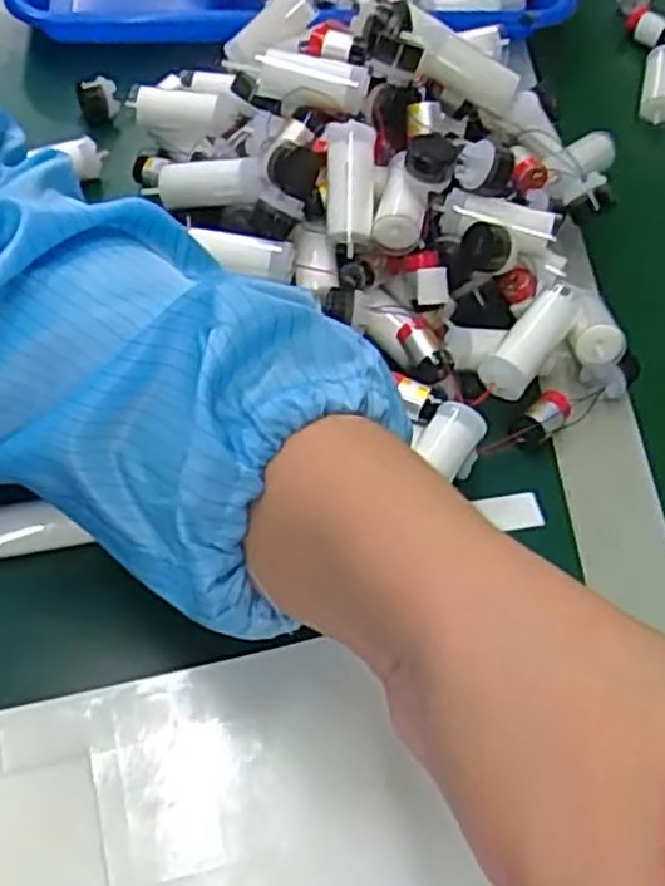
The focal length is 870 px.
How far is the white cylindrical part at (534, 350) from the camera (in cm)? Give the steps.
Endpoints: (575, 290), (489, 394)
Physical size ≈ 5.9 cm
Size in the image = √((575 - 489)² + (394 - 290)²) = 135 px
Distance from the camera = focal length · physical size / size in the image = 870 · 5.9 / 135 = 38.0 cm
